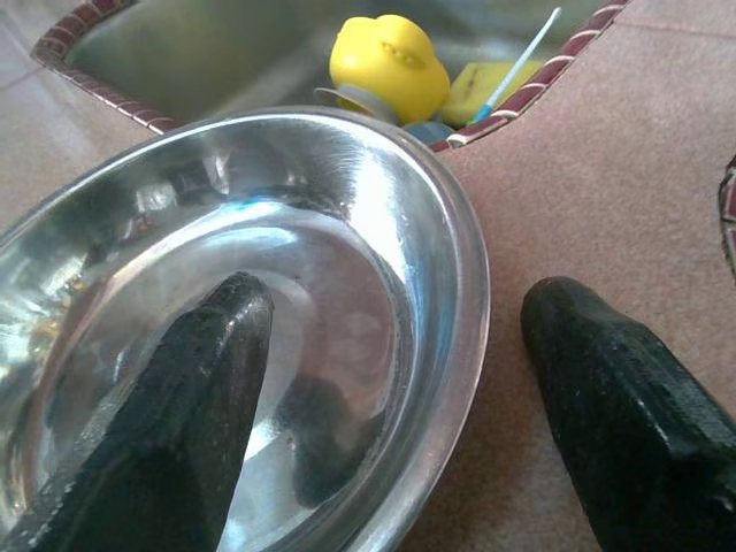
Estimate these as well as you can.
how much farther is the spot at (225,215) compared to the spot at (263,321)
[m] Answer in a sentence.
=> The spot at (225,215) is more remote from the camera than the spot at (263,321) by 0.058 m.
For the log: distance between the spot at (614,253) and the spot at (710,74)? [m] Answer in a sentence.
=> The vector from the spot at (614,253) to the spot at (710,74) has a length of 0.079 m.
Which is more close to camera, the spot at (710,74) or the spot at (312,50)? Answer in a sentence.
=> Between the spot at (312,50) and the spot at (710,74), the nearer to the camera turns out to be the spot at (710,74).
